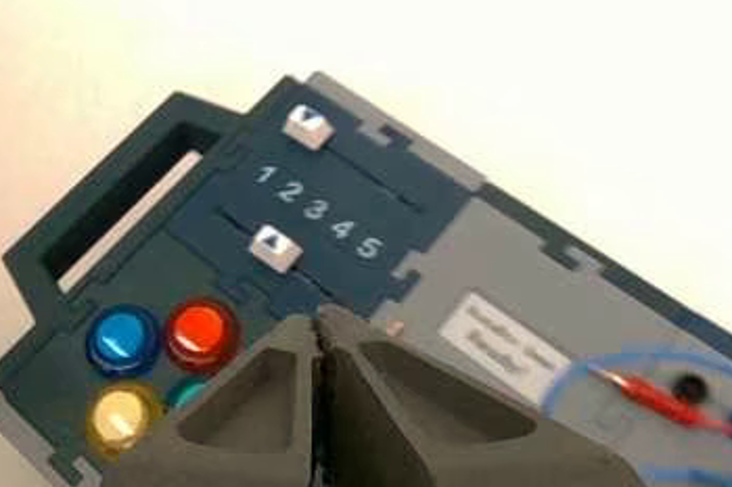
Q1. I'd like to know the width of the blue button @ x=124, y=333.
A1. 29mm

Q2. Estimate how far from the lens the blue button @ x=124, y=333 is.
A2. 369mm

